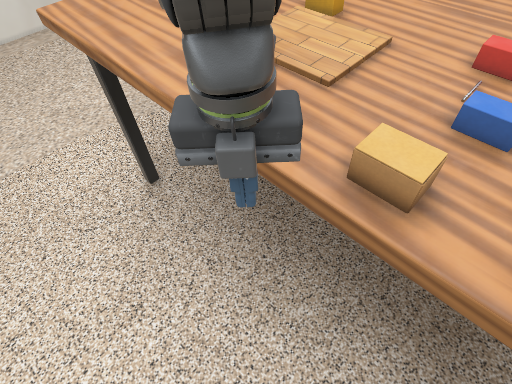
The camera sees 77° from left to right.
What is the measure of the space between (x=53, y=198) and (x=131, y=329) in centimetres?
79.4

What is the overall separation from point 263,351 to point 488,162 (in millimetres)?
866

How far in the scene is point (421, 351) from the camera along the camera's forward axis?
1.030 metres

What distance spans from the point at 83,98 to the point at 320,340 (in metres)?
1.953

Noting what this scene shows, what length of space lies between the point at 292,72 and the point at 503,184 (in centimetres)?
42.6

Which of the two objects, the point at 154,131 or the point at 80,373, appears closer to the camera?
the point at 80,373

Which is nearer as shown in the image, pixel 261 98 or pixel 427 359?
pixel 261 98

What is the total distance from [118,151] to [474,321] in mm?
1687

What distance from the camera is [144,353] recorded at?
1063 mm

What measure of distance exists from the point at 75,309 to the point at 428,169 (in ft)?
4.106

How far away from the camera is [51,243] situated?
53.21 inches

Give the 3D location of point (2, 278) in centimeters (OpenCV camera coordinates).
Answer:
(-100.0, 34.1, 125.9)

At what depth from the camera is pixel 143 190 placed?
4.972ft

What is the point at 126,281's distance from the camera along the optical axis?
1228mm

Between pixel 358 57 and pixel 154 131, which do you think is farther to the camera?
pixel 154 131

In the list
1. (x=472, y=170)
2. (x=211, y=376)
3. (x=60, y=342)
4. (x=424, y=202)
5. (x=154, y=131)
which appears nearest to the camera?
(x=424, y=202)

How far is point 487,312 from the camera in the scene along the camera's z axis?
35.9cm

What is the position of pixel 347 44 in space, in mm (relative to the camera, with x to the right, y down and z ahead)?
(203, -327, 707)

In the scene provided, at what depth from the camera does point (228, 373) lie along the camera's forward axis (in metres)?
1.015

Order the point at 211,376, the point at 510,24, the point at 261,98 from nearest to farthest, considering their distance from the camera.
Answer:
the point at 261,98 < the point at 510,24 < the point at 211,376

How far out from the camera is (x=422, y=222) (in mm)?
426

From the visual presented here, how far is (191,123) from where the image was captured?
26.0 centimetres

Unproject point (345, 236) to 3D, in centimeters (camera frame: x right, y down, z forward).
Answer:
(36.7, 18.2, 130.9)
